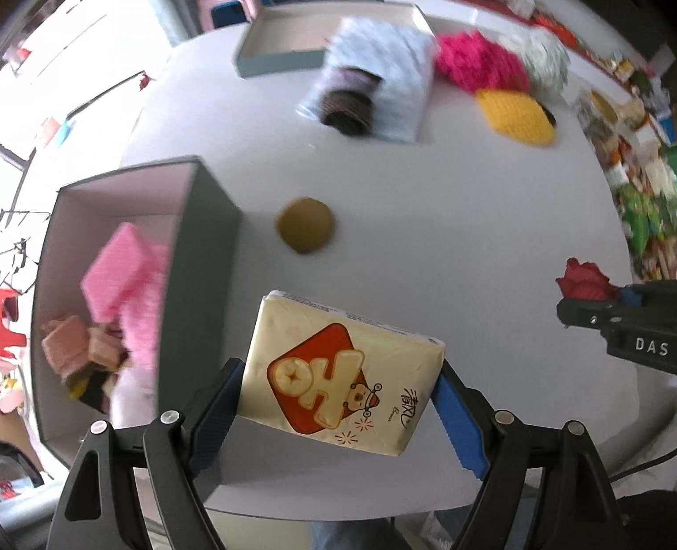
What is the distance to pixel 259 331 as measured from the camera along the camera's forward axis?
3.48 inches

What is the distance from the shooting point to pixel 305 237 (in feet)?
0.718

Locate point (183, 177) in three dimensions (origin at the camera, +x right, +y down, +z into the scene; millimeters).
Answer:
(-110, -71, 163)

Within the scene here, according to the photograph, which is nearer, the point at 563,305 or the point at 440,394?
the point at 440,394

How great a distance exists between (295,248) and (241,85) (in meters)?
0.245

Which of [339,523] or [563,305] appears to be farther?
[563,305]

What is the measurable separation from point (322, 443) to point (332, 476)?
0.036 meters

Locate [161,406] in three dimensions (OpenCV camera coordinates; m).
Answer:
(-0.104, 0.076, 0.122)

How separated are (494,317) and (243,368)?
209 millimetres

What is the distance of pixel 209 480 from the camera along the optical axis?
0.167 meters

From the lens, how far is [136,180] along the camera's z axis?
153 mm

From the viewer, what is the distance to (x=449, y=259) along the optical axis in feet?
0.729

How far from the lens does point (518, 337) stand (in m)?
0.207

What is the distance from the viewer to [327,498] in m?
0.182

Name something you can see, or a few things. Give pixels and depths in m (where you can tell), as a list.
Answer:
- grey box (206, 234): 0.178 m
- cream tissue pack (341, 375): 0.088 m
- pink sponge-like block (122, 269)

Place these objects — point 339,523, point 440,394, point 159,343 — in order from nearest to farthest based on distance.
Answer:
point 440,394
point 159,343
point 339,523

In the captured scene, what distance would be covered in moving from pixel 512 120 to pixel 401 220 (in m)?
0.210

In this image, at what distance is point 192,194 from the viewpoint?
149 millimetres
